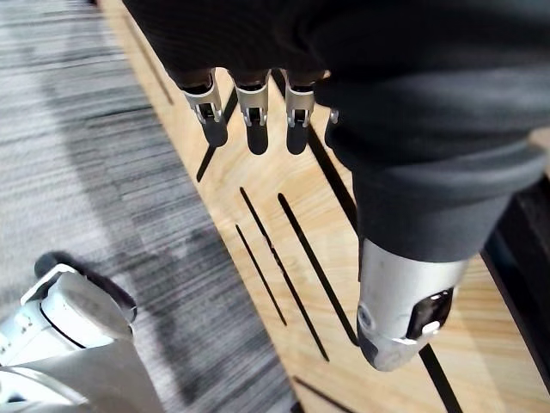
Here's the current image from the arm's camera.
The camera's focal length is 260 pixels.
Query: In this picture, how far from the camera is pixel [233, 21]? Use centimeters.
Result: 6.2 centimeters
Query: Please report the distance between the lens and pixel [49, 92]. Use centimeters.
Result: 69.1 centimeters
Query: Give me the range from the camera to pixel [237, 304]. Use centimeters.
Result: 75.6 centimeters
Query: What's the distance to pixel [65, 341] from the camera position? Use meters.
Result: 0.275 meters
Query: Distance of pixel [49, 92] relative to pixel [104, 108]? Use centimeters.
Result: 13.0 centimeters
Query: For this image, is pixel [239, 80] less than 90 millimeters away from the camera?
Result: no
